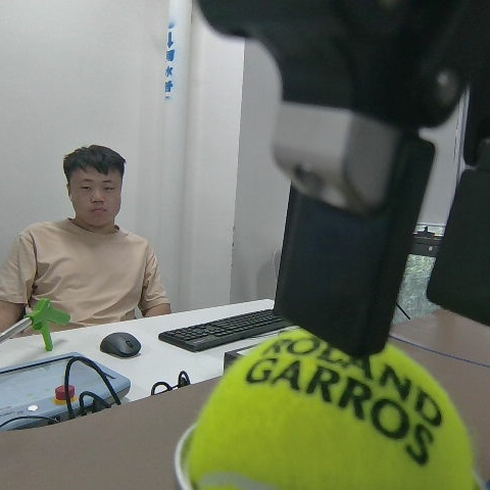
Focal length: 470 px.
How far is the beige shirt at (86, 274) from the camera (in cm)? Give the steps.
True span: about 52.2 cm
Edges: (13, 247), (162, 303)
Apparent span = sqrt((162 - 13)^2 + (303 - 247)^2) = 159 px
Depth = focal length * true span / apparent span = 470 * 52.2 / 159 = 154.3 cm
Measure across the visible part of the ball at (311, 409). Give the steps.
True span: about 5.9 cm
Edges: (202, 409), (455, 409)
Apparent span = 455 - 202 = 253 px
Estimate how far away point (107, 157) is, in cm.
161.7
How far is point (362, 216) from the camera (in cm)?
7.4
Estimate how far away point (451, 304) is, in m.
0.15
